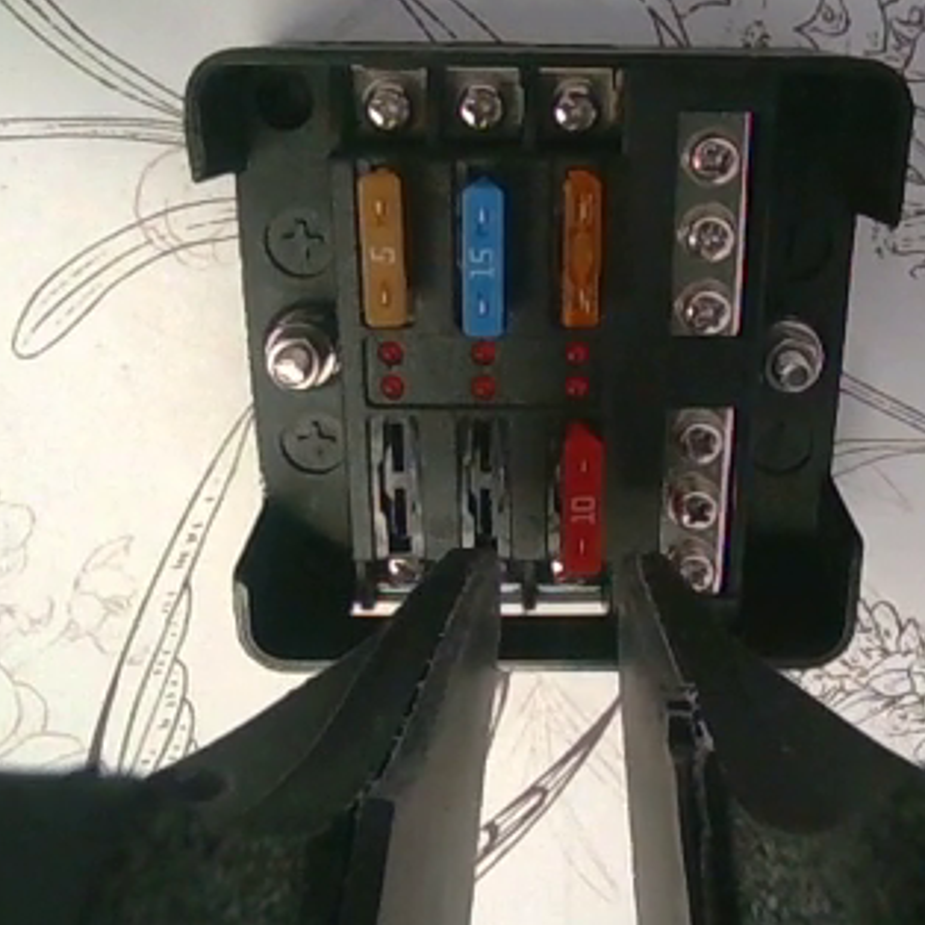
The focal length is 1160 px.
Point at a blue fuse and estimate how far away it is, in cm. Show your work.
Position in the image: (484, 201)
Opposite edges: (483, 178), (483, 337)
Span in the image = 337 - 178 = 159 px
Physical span ≈ 2.1 cm
Distance = focal length * physical span / span in the image = 1160 * 2.1 / 159 = 15.3 cm
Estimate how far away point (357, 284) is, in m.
0.15
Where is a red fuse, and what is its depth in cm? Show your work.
Position in the image: (581, 461)
Opposite edges: (580, 425), (580, 575)
Span in the image = 575 - 425 = 150 px
Physical span ≈ 2.2 cm
Distance = focal length * physical span / span in the image = 1160 * 2.2 / 150 = 17.0 cm
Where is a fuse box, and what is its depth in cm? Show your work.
Position in the image: (549, 275)
Opposite edges: (548, 47), (552, 662)
Span in the image = sqrt((552 - 548)^2 + (662 - 47)^2) = 615 px
Physical span ≈ 8.8 cm
Distance = focal length * physical span / span in the image = 1160 * 8.8 / 615 = 16.6 cm
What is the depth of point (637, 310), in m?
0.16
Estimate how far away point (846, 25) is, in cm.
16.8
